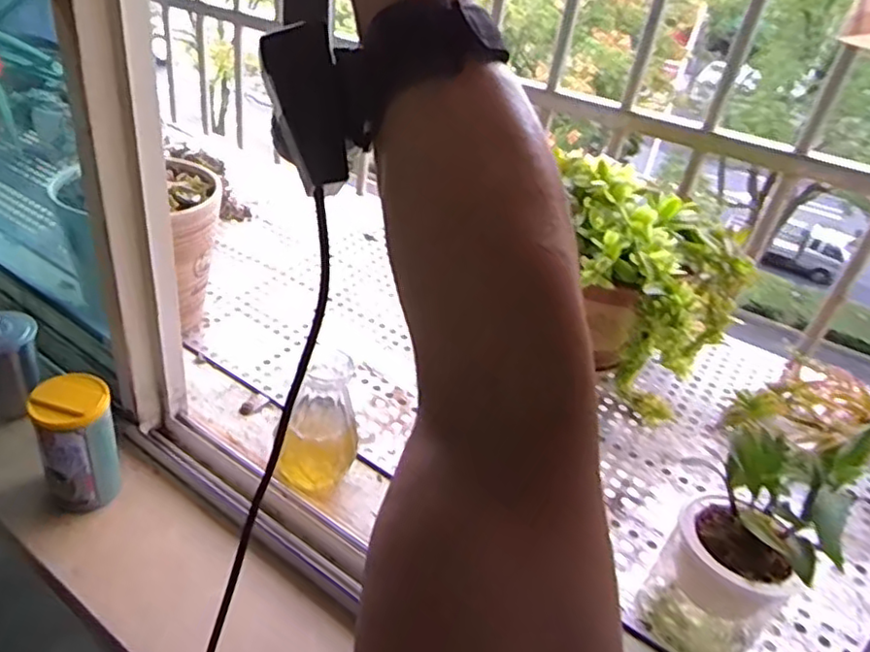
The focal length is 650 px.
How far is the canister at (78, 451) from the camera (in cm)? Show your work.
Edge pixels: (62, 374), (90, 511)
Real size ≈ 12.7 cm
Size in pixels = √((90 - 62)² + (511 - 374)²) = 140 px
Distance = focal length · real size / size in pixels = 650 · 12.7 / 140 = 59.0 cm
